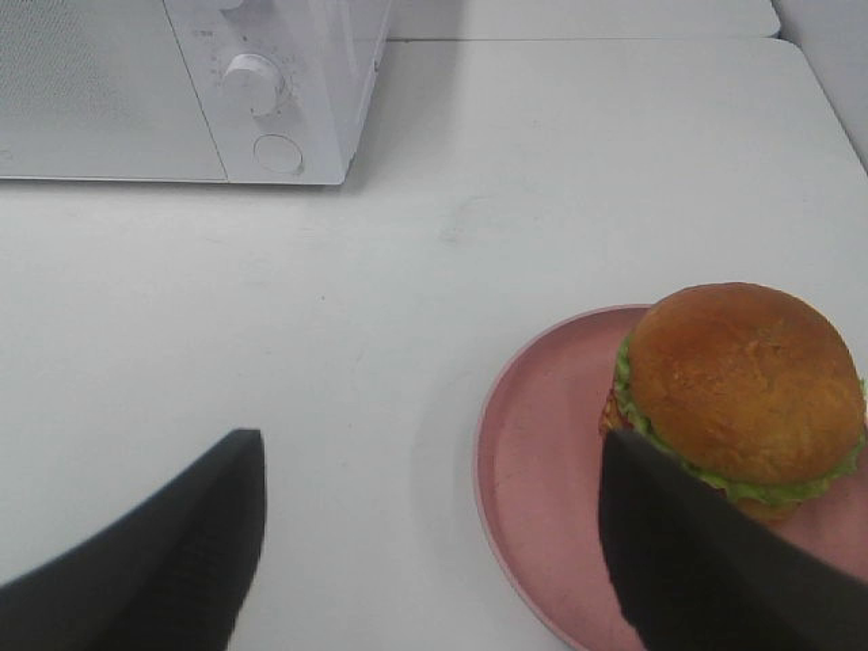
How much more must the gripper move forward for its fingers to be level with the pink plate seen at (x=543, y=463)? 0.216 m
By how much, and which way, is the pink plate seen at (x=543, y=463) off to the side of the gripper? 0.065 m to the right
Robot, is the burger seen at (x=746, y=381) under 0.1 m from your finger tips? no
